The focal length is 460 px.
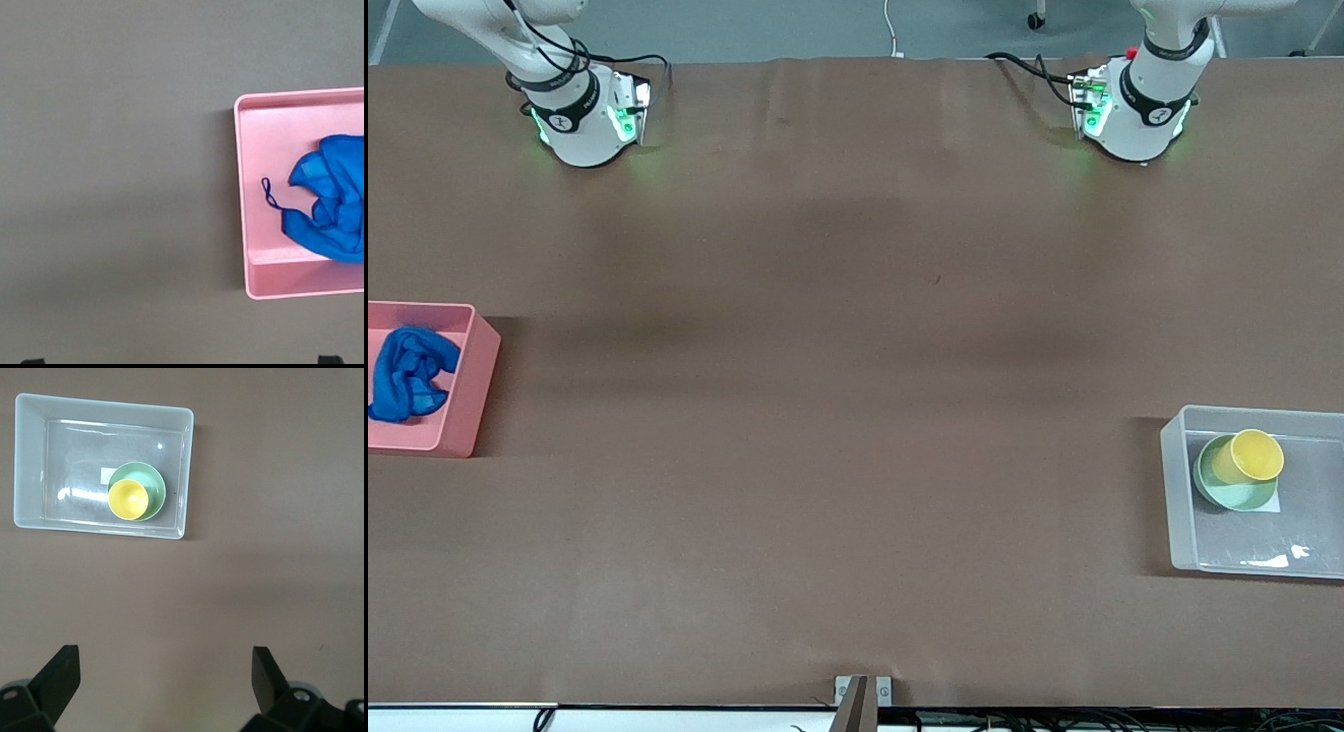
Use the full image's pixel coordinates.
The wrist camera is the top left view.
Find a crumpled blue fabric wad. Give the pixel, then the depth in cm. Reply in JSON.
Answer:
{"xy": [344, 200], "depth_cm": 58.9}

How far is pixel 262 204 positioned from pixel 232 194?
45mm

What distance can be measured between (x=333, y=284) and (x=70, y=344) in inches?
15.41

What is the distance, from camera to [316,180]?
0.596m

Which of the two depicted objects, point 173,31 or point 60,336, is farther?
point 60,336

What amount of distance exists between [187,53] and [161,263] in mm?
290

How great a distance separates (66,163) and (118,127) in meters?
0.089

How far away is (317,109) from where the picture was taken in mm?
603

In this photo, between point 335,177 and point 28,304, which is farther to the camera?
point 28,304

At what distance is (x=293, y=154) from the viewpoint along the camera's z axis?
0.613m

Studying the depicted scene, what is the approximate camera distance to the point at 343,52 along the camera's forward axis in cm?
59.1

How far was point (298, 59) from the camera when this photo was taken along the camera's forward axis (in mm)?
598

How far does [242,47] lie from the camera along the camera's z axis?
601 mm

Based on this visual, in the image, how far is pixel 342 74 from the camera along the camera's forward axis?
59.6 cm

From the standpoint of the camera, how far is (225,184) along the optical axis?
2.059 feet

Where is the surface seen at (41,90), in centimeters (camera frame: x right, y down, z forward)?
(-18.6, -12.2, 63.0)

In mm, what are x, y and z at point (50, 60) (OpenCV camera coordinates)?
(-173, -160, 624)
